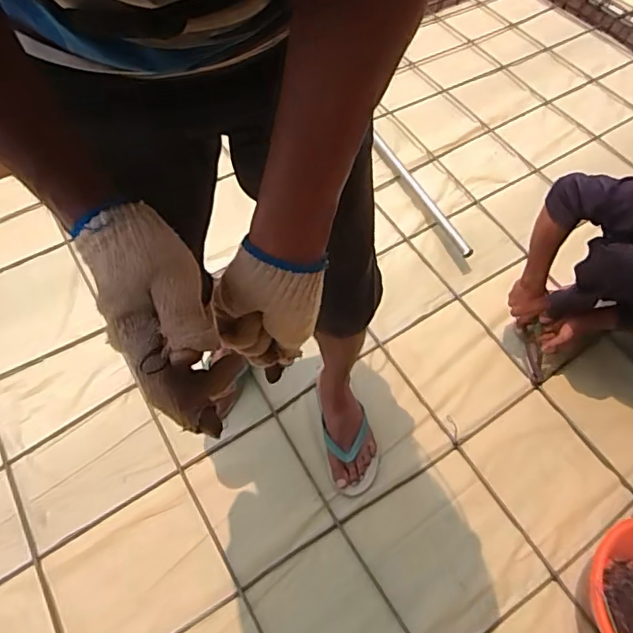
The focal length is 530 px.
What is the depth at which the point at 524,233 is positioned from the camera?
1352 millimetres

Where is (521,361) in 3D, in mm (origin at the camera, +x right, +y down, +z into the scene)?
(474, 100, 1185)

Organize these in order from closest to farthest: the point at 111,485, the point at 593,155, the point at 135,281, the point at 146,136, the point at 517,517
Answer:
the point at 135,281, the point at 146,136, the point at 517,517, the point at 111,485, the point at 593,155

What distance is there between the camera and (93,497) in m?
1.140

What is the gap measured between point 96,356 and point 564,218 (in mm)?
1048

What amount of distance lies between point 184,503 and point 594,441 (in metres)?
0.842

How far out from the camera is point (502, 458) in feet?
3.621

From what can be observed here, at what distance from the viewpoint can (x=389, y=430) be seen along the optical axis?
3.811 ft

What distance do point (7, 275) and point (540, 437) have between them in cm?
131.3

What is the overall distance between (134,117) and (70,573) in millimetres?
825

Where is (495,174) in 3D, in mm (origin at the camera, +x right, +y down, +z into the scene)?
(536, -424, 1486)

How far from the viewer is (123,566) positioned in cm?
107.2

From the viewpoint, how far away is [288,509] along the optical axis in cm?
109.7

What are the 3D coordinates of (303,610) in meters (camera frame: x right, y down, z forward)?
(-0.013, 0.509, 1.005)

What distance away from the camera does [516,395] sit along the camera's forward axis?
1169 mm

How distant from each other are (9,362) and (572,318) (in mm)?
1260

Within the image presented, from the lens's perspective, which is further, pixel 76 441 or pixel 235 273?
pixel 76 441

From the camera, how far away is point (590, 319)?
42.67 inches

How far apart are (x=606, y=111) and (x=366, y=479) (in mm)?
1359

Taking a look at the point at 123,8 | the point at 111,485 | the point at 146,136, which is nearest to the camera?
the point at 123,8

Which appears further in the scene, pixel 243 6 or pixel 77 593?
pixel 77 593

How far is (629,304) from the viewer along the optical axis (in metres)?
0.989

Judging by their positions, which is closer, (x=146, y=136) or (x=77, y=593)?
(x=146, y=136)
